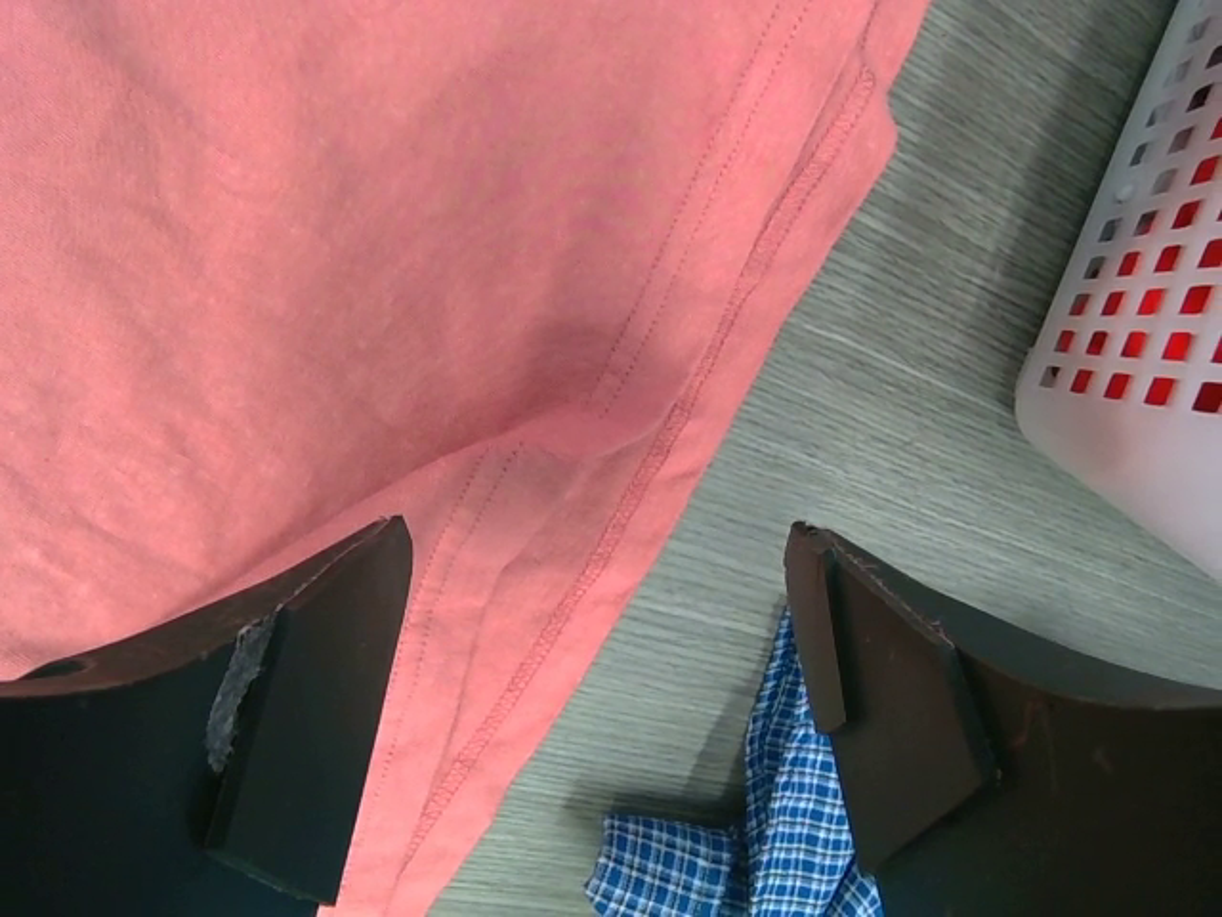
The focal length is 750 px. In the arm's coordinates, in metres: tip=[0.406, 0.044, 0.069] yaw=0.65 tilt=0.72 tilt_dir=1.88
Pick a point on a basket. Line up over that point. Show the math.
Basket: pixel (1117, 400)
Where the gripper would land: (568, 510)
Offset right in the image ≈ 0.130 m
Offset up in the image ≈ 0.026 m
Image right, in the arm's axes = (cos(yaw), sin(yaw)) = (cos(0.65), sin(0.65)) = (0.796, 0.605)
Image up, in the arm's axes = (-sin(yaw), cos(yaw)) = (-0.605, 0.796)
Move = offset right · image right + offset up · image up = 0.130 · (0.796, 0.605) + 0.026 · (-0.605, 0.796) = (0.088, 0.099) m
Target = tip + move = (0.406, 0.044) + (0.088, 0.099) = (0.494, 0.143) m
Length of the move = √(0.088² + 0.099²) = 0.132 m
Lined up before the move (within 0.02 m)? 0.132 ≥ 0.02, so no
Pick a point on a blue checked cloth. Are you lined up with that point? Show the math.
Blue checked cloth: pixel (783, 864)
Where the gripper would land: (568, 510)
Offset right in the image ≈ 0.061 m
Offset up in the image ≈ -0.108 m
Image right, in the arm's axes = (cos(yaw), sin(yaw)) = (cos(0.65), sin(0.65)) = (0.796, 0.605)
Image up, in the arm's axes = (-sin(yaw), cos(yaw)) = (-0.605, 0.796)
Move = offset right · image right + offset up · image up = 0.061 · (0.796, 0.605) + (-0.108) · (-0.605, 0.796) = (0.114, -0.049) m
Target = tip + move = (0.406, 0.044) + (0.114, -0.049) = (0.520, -0.005) m
Length of the move = √(0.114² + (-0.049)²) = 0.124 m
Lined up (within 0.02 m)? 0.124 ≥ 0.02, so no
